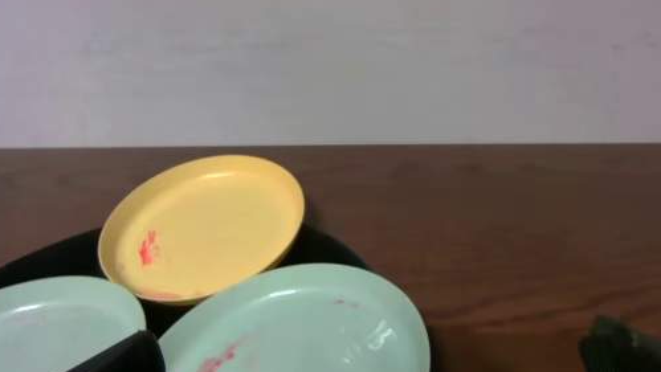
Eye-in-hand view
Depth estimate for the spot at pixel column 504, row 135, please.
585 mm
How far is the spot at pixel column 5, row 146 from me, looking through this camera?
693 mm
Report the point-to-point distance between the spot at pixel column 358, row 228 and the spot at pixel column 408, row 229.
51 mm
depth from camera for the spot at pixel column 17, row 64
621 mm
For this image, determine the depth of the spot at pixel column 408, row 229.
430 mm
